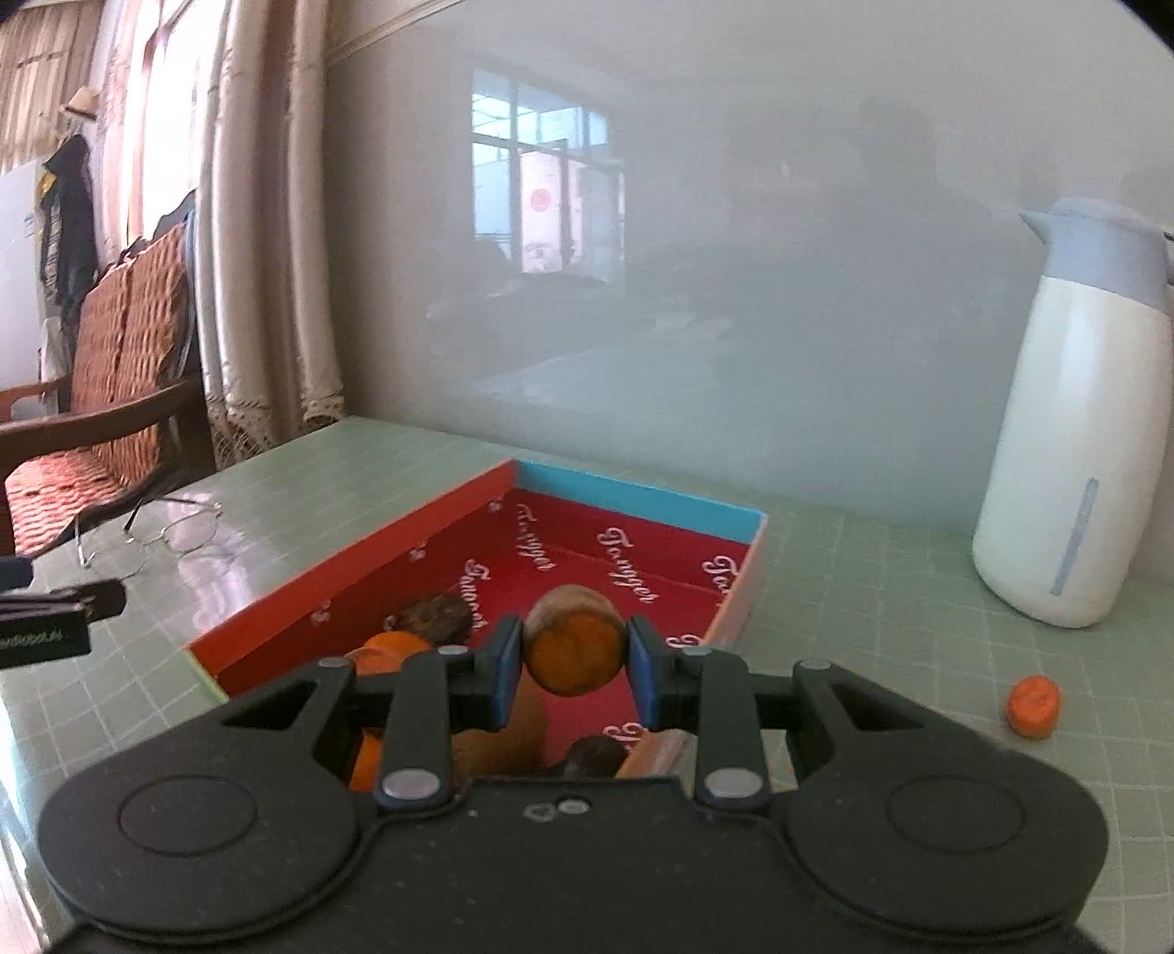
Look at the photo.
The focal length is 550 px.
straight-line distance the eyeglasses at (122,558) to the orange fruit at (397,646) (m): 0.316
